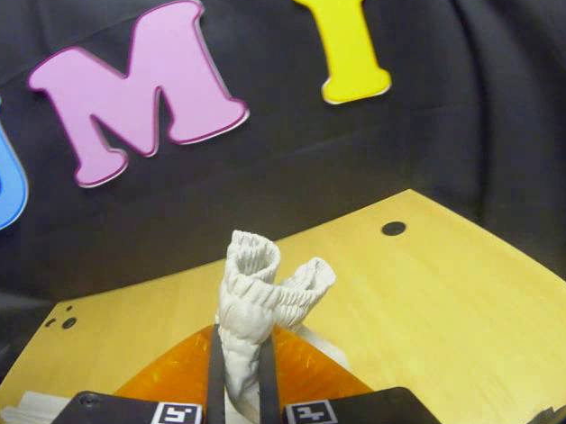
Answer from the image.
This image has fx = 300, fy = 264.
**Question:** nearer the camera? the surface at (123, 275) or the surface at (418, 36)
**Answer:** The surface at (418, 36).

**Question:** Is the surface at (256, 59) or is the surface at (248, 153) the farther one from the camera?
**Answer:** The surface at (248, 153).

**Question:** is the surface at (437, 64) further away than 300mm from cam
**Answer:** Yep.

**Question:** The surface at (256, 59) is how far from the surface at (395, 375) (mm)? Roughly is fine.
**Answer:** ~586mm.

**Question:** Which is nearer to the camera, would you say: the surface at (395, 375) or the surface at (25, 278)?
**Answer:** The surface at (395, 375).

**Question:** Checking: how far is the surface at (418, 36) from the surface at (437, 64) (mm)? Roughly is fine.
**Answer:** ~88mm.

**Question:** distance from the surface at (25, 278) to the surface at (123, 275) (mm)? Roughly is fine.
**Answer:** ~319mm.

